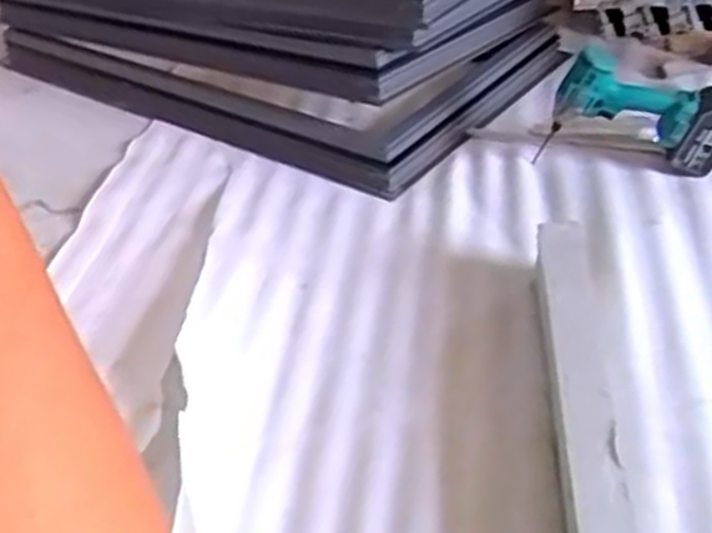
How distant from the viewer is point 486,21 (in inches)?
69.77

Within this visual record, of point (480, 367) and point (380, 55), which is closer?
point (480, 367)

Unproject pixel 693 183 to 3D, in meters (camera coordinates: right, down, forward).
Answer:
(0.511, -0.125, 1.423)

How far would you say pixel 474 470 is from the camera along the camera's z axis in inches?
41.12

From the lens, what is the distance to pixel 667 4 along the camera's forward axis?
6.054 ft

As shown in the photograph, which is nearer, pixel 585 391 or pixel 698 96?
pixel 585 391

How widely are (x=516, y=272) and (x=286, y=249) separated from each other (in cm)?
34.8

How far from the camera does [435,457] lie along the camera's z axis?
1074mm

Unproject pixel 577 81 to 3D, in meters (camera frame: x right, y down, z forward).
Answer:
(0.333, -0.278, 1.415)

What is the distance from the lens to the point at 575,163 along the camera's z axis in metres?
1.518

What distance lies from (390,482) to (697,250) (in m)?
0.588

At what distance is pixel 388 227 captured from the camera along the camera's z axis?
145.0 cm

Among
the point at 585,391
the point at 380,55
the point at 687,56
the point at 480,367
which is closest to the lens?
the point at 585,391

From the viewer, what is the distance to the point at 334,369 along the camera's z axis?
124.0 centimetres

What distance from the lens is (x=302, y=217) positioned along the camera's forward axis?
4.702 feet

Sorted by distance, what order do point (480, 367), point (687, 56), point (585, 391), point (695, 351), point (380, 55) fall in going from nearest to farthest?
point (585, 391) → point (480, 367) → point (695, 351) → point (380, 55) → point (687, 56)

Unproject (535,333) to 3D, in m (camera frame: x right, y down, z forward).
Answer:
(0.219, 0.081, 1.149)

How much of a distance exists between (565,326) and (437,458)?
0.694ft

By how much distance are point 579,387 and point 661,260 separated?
18.22 inches

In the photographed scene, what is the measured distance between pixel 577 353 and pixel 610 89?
0.542 m

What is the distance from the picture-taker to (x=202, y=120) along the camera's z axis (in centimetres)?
175.9

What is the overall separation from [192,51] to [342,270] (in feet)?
2.030

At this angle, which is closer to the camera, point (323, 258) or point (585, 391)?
point (585, 391)
